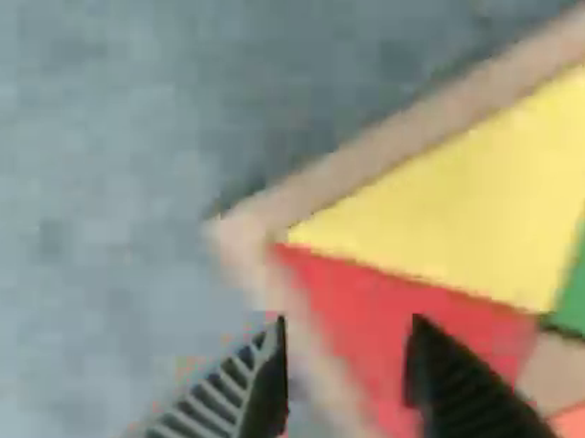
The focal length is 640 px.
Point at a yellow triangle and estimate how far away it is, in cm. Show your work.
Location: (479, 216)
Edge pixels: (464, 133), (556, 296)
Size in the image = √((556 - 464)² + (296 - 133)²) = 187 px
True size ≈ 4.5 cm
Distance from the camera = focal length × true size / size in the image = 640 × 4.5 / 187 = 15.4 cm
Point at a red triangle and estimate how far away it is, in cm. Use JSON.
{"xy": [363, 307], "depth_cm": 14.9}
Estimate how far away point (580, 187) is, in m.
0.143
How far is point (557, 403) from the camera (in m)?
0.160
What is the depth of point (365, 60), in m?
0.141
